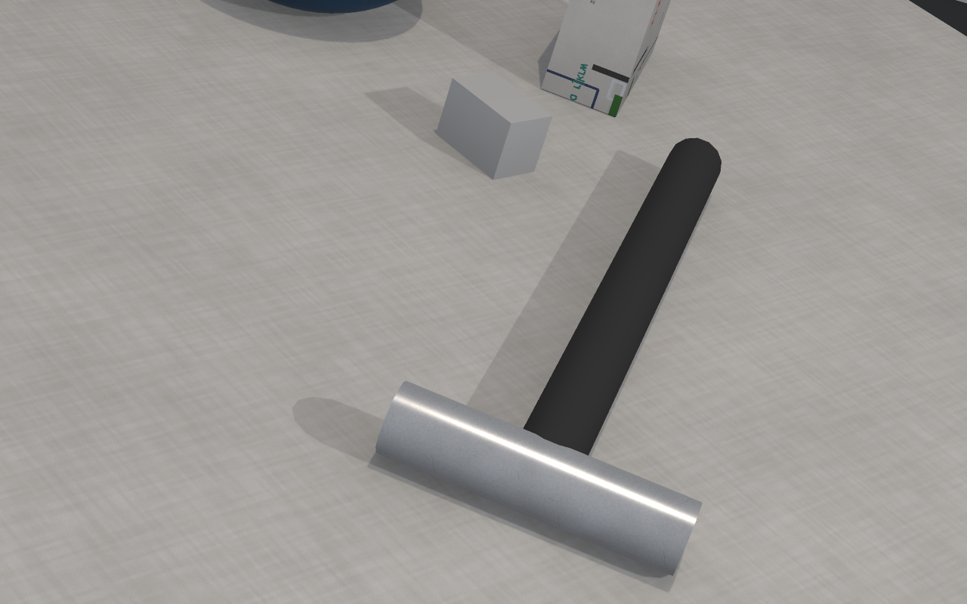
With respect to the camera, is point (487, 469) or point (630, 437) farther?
point (630, 437)

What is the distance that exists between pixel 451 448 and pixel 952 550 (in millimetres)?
201

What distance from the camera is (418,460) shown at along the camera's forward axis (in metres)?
0.690

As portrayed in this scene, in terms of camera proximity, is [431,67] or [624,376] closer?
[624,376]

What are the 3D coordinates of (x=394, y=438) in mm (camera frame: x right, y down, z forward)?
(-30, 46, 688)

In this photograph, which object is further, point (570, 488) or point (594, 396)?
point (594, 396)

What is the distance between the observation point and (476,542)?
67.7 centimetres

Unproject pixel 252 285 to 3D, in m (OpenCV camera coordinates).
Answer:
(-0.088, -0.006, 0.770)

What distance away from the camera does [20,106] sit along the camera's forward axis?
835 mm

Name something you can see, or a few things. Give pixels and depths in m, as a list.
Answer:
- block (493, 124): 0.888 m

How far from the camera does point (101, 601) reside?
605 mm

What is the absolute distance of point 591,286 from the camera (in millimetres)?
840

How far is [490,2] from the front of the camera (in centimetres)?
105.7

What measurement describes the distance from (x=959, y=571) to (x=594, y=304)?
16.9cm

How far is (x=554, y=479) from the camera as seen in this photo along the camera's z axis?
68.1cm

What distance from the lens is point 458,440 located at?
2.248 ft

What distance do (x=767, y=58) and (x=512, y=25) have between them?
0.492ft

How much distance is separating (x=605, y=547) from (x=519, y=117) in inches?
10.17
